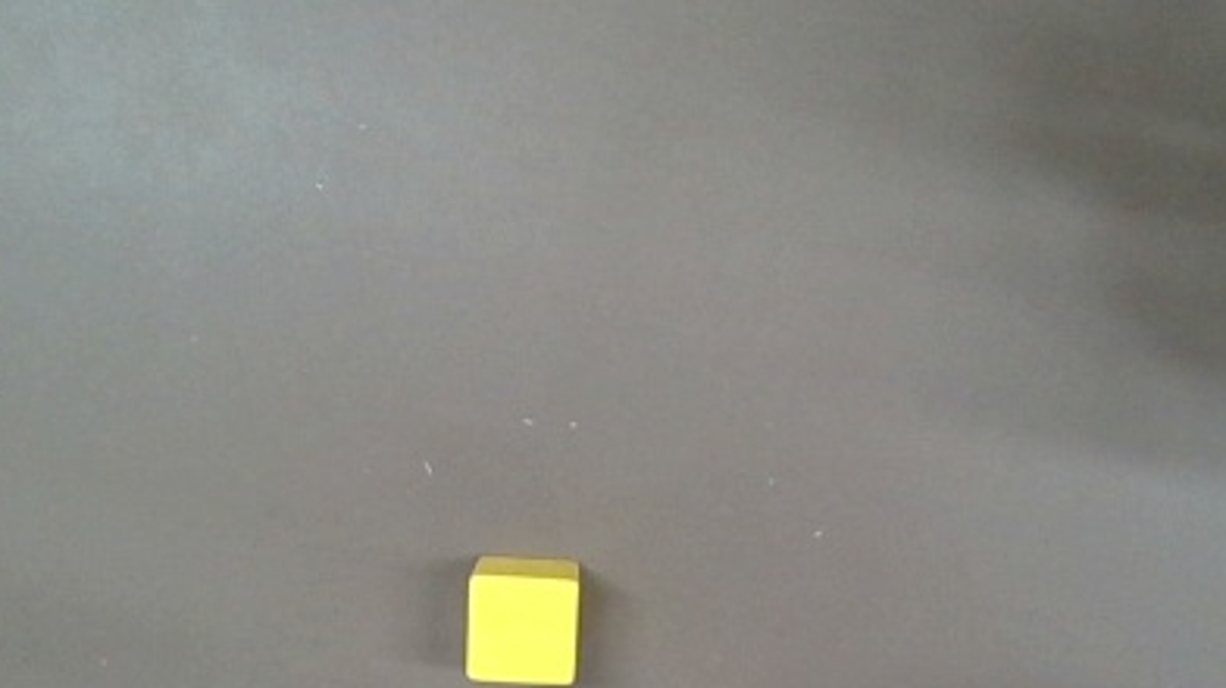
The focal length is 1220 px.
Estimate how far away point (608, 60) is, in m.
0.56
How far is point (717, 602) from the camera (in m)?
0.60
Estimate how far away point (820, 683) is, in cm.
60.4
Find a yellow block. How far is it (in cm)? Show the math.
Location: (520, 598)
Edge pixels: (520, 684), (525, 559)
Apparent size = sqrt((525 - 520)**2 + (684 - 559)**2) = 125 px
True size ~ 5.8 cm
Depth = focal length * true size / apparent size = 1220 * 5.8 / 125 = 56.6 cm
